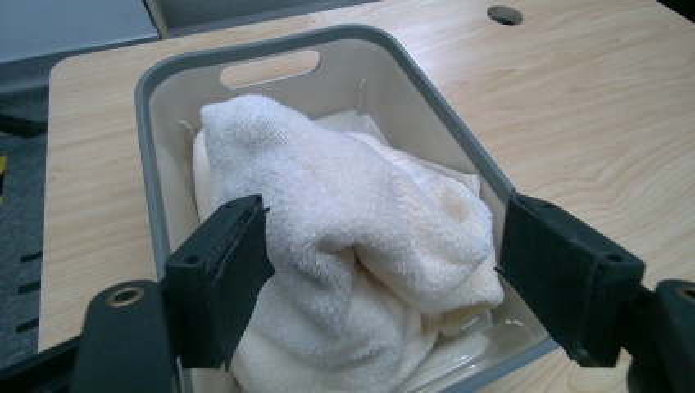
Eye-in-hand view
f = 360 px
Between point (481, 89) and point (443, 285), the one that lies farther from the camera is point (481, 89).
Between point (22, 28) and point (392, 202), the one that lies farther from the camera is point (22, 28).
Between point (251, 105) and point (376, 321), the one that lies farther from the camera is point (251, 105).
